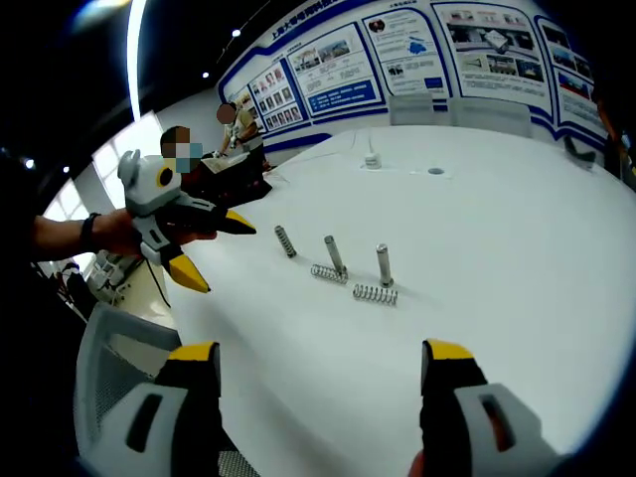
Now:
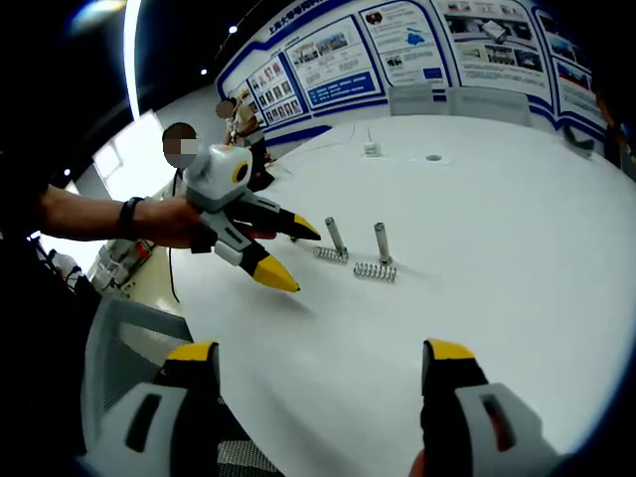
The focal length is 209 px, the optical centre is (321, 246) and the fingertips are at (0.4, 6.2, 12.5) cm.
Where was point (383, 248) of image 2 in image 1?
[384, 270]
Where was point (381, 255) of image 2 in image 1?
[382, 277]
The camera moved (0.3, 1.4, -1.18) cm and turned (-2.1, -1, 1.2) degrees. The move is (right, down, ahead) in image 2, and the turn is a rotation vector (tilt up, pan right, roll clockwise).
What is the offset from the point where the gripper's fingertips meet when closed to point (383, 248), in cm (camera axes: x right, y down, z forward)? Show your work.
In image 1: (384, 270)
Lens distortion: small
Without the rotation = (384, 270) rotated by (2.1, 1, -1.2) degrees = (388, 261)
Shift in y = 261 - 248 = 13 px
Pixels from centre = 261 - 246 = 15 px
Depth = (focal length × move down - pixels from centre × move ahead) / shift = (209 × 1.4 - 15 × (-1.18)) / 13 = (292.6 - (-17.7)) / 13 = 310.3 / 13 = 23.9 cm
Right of the camera = (x - centre x) × depth / focal length = (383 - 321) × 23.9 / 209 = 7.1 cm
Down from the camera = (y - centre y) × depth / focal length = (248 - 246) × 23.9 / 209 = 0.2 cm
From the fingertips = (right, down, depth) - fingertips = (7.1, 0.2, 23.9) - (0.4, 6.2, 12.5) = (6.7, -6.0, 11.4) cm
Between the fingers? no
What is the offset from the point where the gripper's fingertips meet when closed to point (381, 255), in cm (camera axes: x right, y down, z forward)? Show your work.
In image 1: (382, 277)
Lens distortion: small
Without the rotation = (382, 277) rotated by (2.1, 1, -1.2) degrees = (386, 268)
Shift in y = 268 - 255 = 13 px
Pixels from centre = 268 - 246 = 22 px
Depth = (focal length × move down - pixels from centre × move ahead) / shift = (209 × 1.4 - 22 × (-1.18)) / 13 = (292.6 - (-25.96)) / 13 = 318.56 / 13 = 24.5 cm
Right of the camera ≈ 7.2 cm
Down from the camera ≈ 1.2 cm
From the fingertips = (right, down, depth) - fingertips = (7.2, 1.2, 24.5) - (0.4, 6.2, 12.5) = (6.8, -5.0, 12.0) cm
Between the fingers? no
